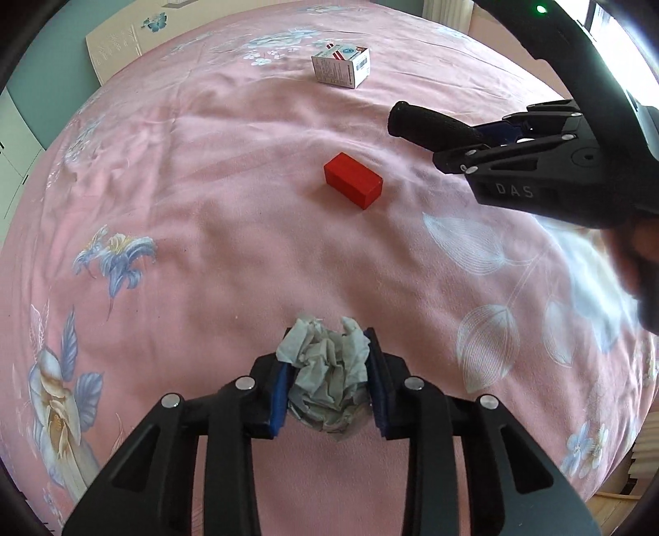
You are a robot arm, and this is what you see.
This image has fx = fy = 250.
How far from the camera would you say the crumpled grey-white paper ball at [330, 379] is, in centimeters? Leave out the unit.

8.8

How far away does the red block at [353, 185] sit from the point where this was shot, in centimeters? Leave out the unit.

16.4

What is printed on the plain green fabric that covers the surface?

The fabric is pink, with a floral pattern.

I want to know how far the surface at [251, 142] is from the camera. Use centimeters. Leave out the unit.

20.9

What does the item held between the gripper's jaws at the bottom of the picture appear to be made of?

It appears to be made of crumpled paper.

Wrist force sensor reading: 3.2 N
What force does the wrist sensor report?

3.2 N

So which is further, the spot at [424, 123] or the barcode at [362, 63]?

barcode

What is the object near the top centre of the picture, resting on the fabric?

A small, mostly white box.

